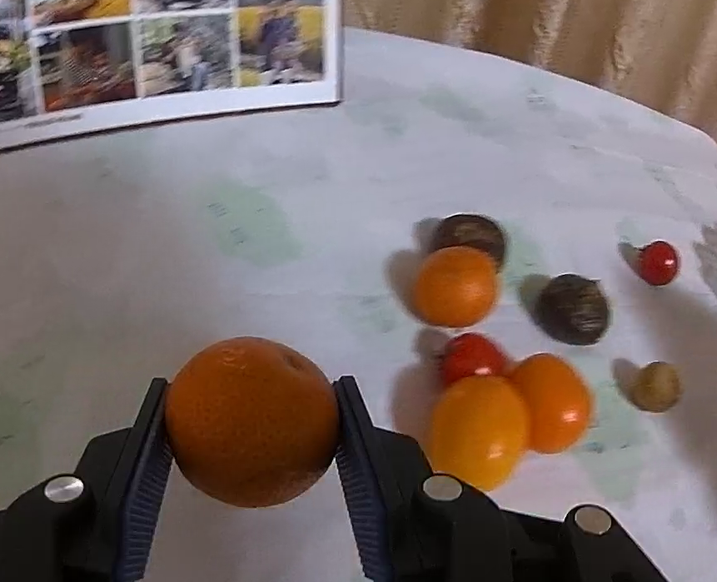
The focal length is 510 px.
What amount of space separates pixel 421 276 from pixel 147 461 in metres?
0.165

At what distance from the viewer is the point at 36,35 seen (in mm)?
228

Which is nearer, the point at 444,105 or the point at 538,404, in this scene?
the point at 538,404

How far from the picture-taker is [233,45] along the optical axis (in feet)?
0.988

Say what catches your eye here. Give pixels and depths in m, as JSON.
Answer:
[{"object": "red tomato", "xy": [471, 357], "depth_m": 0.203}, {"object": "photo calendar", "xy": [126, 32], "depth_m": 0.259}, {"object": "small brown fruit", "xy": [656, 386], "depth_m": 0.222}, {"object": "small red fruit", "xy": [659, 263], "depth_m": 0.297}]

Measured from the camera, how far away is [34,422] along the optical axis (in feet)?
0.509

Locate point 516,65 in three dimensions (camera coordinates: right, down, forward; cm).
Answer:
(17.0, -22.1, 46.8)

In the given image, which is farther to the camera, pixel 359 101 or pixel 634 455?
pixel 359 101

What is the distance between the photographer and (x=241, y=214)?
0.259 meters

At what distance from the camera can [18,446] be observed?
0.483 feet

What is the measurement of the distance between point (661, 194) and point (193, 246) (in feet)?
1.341

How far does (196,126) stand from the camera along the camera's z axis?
30.8 centimetres

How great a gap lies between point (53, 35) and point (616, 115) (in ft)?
1.795

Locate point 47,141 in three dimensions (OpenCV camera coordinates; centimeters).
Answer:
(-18.9, -9.2, 26.4)

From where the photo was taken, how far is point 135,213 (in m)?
0.241

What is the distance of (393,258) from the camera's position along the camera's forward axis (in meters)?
0.263

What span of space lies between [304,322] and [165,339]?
60mm

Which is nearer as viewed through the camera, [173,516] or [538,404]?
[173,516]
